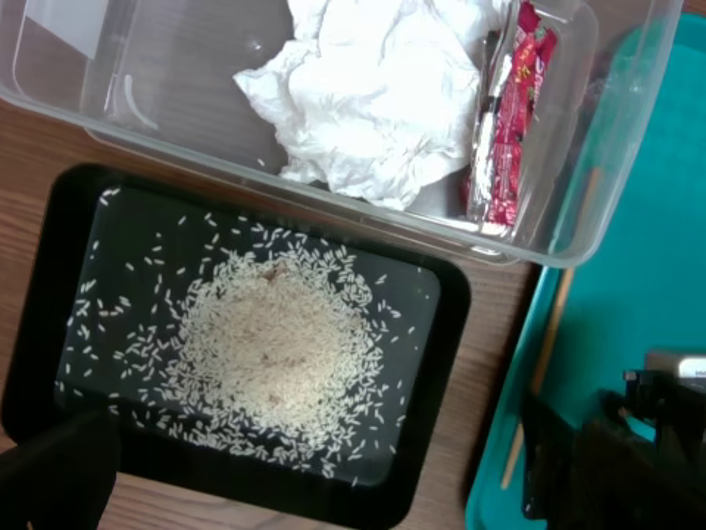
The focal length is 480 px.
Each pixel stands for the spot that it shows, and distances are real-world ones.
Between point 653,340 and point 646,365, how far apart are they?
0.129 metres

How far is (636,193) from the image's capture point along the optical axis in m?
0.343

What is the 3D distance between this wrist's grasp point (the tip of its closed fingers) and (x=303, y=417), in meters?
0.260

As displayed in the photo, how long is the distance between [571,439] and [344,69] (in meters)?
0.254

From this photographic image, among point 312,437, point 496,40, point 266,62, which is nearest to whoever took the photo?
point 496,40

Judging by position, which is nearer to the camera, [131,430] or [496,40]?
[496,40]

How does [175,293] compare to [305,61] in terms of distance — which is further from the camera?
[175,293]

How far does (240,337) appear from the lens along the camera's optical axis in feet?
1.091

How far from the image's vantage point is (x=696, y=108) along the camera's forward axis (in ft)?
1.119

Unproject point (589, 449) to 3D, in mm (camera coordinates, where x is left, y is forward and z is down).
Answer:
(-45, 91, 35)

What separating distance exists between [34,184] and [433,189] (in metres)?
0.275

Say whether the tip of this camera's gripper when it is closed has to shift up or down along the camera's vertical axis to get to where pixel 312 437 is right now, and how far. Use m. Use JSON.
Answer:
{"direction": "down", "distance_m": 0.091}

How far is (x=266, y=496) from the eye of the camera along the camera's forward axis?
0.324 metres

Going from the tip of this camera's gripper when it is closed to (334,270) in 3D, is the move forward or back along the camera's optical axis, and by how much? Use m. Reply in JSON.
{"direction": "forward", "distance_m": 0.241}

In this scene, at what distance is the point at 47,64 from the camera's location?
10.11 inches

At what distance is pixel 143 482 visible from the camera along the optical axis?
0.346 m

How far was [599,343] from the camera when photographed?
1.140 feet

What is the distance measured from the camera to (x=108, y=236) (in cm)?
32.8

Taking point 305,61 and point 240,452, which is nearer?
point 305,61

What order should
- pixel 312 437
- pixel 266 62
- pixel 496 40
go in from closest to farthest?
pixel 496 40 → pixel 266 62 → pixel 312 437

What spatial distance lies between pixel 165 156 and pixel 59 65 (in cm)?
7.9

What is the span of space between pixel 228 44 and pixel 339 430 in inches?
10.97

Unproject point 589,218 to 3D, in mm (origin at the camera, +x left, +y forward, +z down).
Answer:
(-122, 248, -24)

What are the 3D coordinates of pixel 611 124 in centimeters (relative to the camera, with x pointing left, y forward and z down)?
(-14.3, 26.5, -7.8)

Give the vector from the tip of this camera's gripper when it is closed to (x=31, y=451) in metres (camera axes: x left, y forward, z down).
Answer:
(0.047, -0.023, -0.006)

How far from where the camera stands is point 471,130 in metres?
0.305

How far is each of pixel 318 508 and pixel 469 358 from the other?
0.149m
